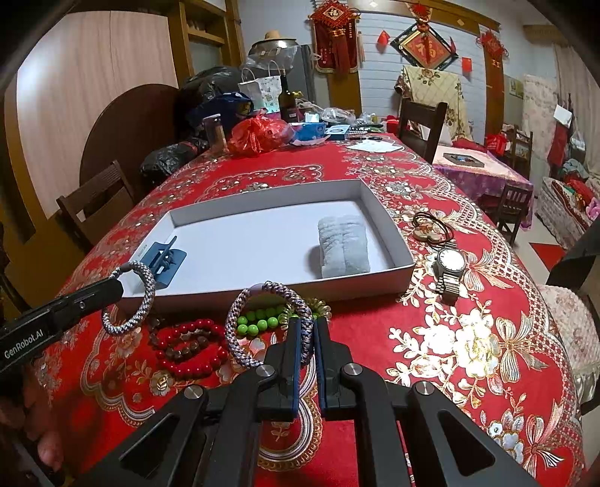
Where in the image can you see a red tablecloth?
(375,330)

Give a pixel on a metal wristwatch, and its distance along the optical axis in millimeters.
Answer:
(450, 270), 204 millimeters

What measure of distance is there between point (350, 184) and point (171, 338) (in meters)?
0.322

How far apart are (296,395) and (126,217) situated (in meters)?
0.685

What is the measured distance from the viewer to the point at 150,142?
97.7cm

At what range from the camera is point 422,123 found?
0.650 meters

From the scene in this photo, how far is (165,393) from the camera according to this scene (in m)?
0.154

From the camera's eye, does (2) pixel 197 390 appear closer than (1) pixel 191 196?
Yes

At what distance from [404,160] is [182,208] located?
0.527 m

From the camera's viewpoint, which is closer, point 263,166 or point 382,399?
point 382,399

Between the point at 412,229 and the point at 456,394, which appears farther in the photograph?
the point at 412,229

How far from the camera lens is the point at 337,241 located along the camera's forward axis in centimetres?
21.8

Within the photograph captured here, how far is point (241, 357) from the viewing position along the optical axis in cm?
12.3

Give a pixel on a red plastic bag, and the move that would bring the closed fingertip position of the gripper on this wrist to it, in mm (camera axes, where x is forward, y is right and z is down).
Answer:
(258,135), offset (556, -146, -483)

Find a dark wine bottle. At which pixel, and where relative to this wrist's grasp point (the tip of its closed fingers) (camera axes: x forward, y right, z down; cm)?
[287,97], offset (68.7, -6.2, -77.7)

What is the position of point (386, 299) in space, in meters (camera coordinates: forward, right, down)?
(0.205, 0.079, 0.030)

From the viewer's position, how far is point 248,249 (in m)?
0.289

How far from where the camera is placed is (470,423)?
0.044m

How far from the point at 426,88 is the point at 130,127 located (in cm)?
283.4

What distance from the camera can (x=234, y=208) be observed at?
1.192 feet

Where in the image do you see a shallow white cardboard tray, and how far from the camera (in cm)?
(378, 210), 27.9 cm

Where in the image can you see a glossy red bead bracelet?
(187, 352)

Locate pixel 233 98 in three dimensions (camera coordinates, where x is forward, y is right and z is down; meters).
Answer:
(0.729, -0.275, -0.685)
